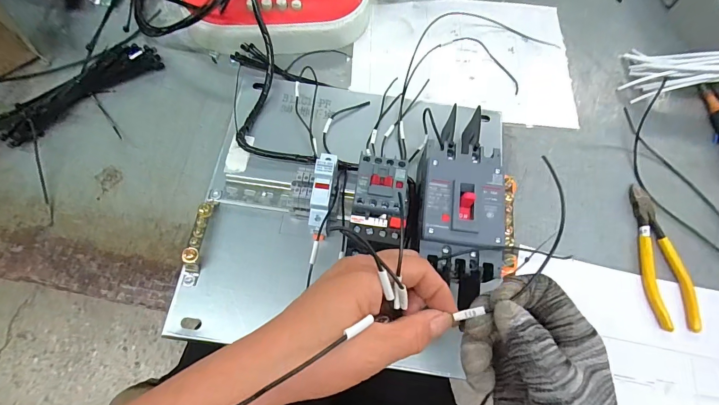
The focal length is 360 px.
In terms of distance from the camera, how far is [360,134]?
1.394 feet

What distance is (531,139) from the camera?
1.493 ft

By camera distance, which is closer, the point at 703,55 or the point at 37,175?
the point at 37,175

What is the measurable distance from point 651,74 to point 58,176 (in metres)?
0.731

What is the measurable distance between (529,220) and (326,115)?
0.268 meters

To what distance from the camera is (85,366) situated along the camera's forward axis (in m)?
0.869

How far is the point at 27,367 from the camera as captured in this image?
0.867m

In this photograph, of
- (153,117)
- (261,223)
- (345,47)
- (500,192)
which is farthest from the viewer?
(345,47)

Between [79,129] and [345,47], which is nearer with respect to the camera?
[79,129]

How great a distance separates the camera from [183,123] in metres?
0.441

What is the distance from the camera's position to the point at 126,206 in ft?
1.302

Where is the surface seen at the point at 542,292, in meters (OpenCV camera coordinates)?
(0.120, 0.059, 0.235)

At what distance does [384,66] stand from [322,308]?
0.371 m

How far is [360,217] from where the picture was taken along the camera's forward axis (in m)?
0.288

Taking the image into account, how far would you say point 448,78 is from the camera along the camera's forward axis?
473 millimetres

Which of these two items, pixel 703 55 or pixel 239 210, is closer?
pixel 239 210

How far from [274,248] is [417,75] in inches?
11.14

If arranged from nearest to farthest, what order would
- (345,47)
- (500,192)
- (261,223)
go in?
(500,192)
(261,223)
(345,47)

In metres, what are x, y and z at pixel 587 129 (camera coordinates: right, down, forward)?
(0.293, -0.094, 0.462)

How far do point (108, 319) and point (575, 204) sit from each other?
105.7cm

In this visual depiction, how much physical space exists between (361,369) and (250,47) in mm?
407

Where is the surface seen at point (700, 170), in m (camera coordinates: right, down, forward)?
(0.430, -0.040, 0.454)

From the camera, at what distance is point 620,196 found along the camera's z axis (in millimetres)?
433
